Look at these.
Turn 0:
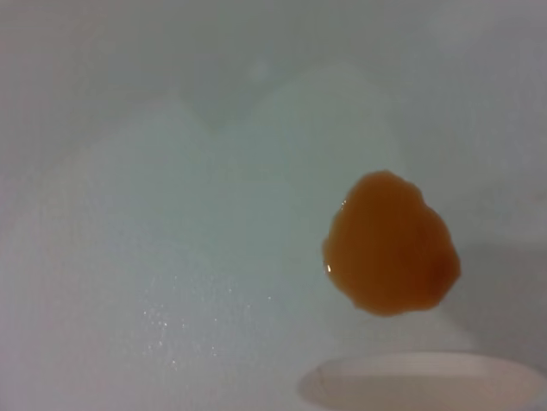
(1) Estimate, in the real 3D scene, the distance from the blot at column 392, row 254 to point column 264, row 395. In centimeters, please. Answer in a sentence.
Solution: I get 7.7 cm.
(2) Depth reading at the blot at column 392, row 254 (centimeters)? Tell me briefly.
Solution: Estimated at 21.4 cm.
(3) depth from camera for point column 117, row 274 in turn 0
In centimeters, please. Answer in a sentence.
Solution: I'd estimate 21.8 cm.
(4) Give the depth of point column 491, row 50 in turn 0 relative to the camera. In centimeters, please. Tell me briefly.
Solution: Estimated at 22.8 cm.
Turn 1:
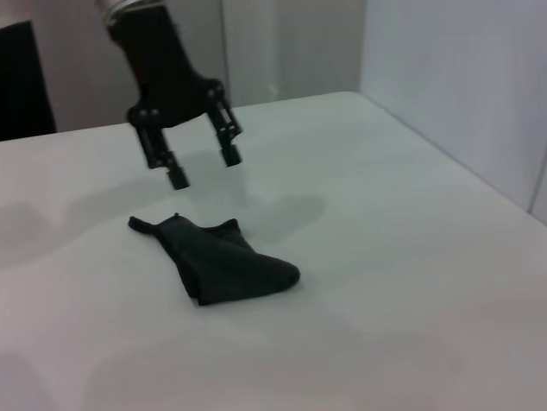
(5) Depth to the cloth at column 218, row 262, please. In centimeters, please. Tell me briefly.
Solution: Roughly 47.5 cm.
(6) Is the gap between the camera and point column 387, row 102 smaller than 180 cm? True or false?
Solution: True
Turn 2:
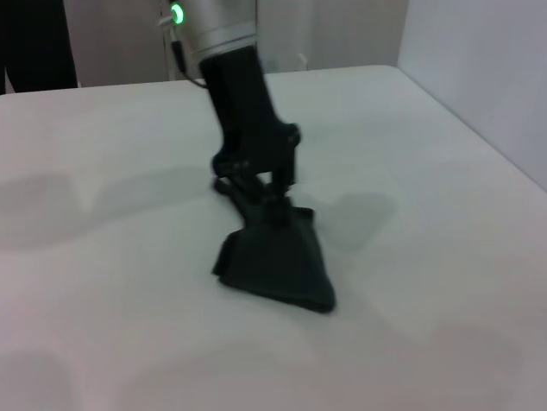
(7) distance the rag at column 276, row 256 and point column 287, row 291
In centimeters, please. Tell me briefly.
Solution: Somewhere around 3.0 cm.
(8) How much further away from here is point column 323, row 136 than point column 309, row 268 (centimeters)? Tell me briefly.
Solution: About 21.8 cm.
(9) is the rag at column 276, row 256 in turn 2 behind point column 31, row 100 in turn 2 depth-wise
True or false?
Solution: False
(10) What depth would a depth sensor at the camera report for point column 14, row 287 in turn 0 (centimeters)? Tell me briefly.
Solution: Close to 21.9 cm.
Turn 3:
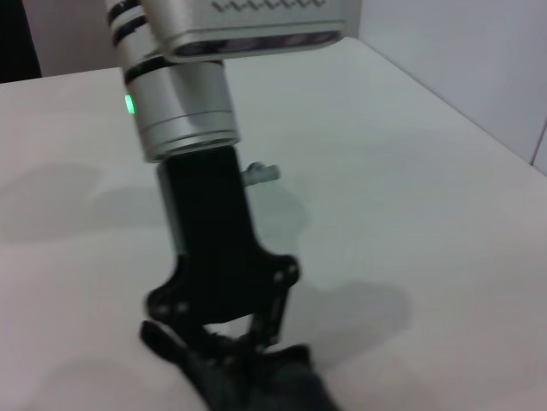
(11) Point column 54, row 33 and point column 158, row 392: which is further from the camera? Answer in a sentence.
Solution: Point column 54, row 33 is further away.
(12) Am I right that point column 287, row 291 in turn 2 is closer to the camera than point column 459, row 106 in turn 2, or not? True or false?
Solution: True
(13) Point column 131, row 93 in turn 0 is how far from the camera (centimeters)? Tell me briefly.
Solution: Depth: 23.1 cm.
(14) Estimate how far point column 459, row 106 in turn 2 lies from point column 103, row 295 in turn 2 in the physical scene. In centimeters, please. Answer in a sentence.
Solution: It comes to 50.5 cm.
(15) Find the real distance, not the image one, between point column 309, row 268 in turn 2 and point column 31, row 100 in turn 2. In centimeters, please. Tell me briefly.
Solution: About 45.4 cm apart.
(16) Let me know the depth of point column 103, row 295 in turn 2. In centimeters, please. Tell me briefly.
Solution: 42.3 cm or so.
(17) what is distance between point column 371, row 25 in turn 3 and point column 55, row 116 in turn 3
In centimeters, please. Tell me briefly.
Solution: Straight line: 46.8 cm.
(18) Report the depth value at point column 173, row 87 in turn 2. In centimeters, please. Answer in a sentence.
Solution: Point column 173, row 87 in turn 2 sits about 72.6 cm away.
